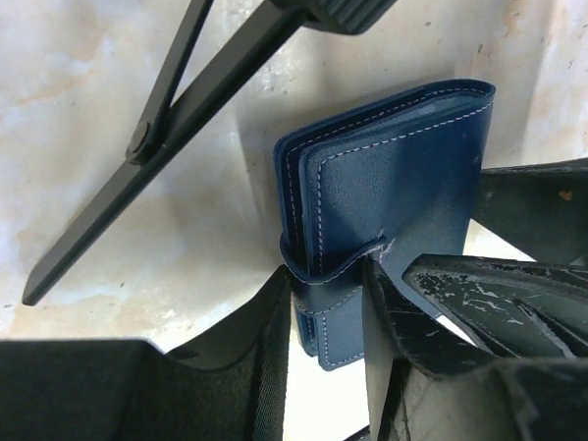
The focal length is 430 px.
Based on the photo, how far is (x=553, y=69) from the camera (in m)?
0.173

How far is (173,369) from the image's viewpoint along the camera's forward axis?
1.62 inches

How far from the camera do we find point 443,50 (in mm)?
142

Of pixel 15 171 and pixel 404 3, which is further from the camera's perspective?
pixel 404 3

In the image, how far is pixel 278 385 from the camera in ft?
0.331

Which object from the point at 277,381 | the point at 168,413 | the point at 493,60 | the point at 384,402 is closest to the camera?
the point at 168,413

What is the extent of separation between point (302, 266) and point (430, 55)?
0.084 m

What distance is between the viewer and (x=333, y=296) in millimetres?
142

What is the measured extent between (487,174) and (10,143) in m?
0.153

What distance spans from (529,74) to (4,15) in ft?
0.577

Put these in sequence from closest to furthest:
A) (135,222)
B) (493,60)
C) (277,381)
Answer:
1. (277,381)
2. (135,222)
3. (493,60)

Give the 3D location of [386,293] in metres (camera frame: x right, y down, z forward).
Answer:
(0.024, 0.019, 0.110)

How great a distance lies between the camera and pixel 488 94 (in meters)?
0.133

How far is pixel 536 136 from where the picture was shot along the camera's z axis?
19.0 cm

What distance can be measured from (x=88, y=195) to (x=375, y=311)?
7.9 centimetres

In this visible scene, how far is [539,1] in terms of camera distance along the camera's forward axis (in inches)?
5.95

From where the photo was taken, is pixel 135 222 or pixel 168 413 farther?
pixel 135 222

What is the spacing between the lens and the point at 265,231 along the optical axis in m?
0.145

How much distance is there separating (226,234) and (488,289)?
0.083 metres

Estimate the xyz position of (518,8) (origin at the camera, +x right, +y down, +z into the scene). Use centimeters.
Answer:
(8.3, -7.8, 14.9)

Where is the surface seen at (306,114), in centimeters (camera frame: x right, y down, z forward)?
(0.4, -3.3, 13.1)

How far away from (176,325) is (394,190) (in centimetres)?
8.6
